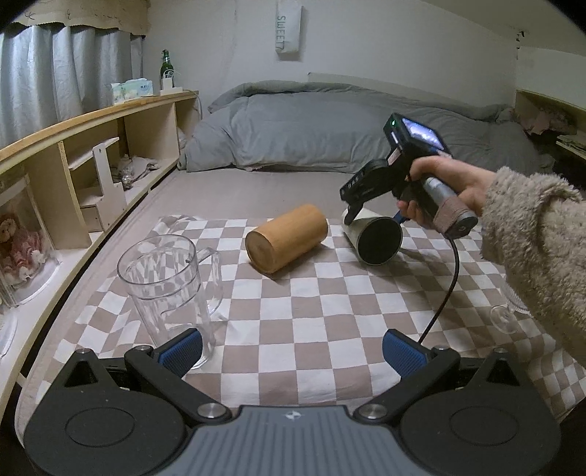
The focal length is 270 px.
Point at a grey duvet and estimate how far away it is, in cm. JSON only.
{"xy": [281, 124], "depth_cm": 96.2}
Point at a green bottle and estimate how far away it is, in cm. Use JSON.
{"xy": [167, 71], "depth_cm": 99.0}
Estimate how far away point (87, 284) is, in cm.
43.0
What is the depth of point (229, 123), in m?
0.937
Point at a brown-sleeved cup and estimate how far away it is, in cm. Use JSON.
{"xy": [284, 238], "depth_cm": 38.2}
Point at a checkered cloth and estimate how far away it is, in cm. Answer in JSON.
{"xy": [302, 333], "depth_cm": 32.2}
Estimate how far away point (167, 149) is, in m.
1.001
